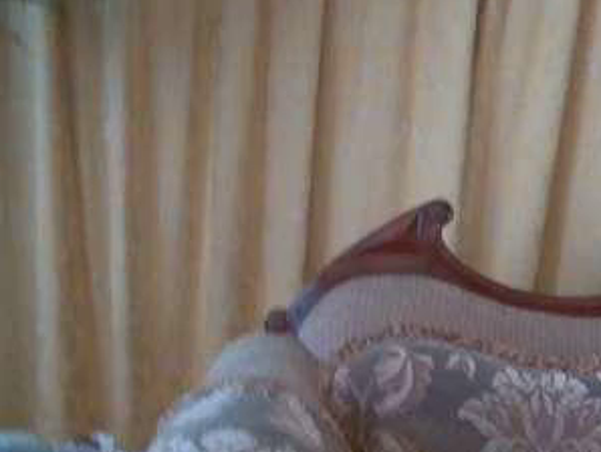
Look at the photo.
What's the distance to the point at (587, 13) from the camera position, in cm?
~206.5 cm
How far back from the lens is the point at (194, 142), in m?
~2.224 m
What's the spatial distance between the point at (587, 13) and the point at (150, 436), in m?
~1.686 m
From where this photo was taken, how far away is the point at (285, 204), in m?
~2.210 m
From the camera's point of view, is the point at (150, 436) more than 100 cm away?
Yep
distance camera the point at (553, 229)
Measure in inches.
~84.5 in
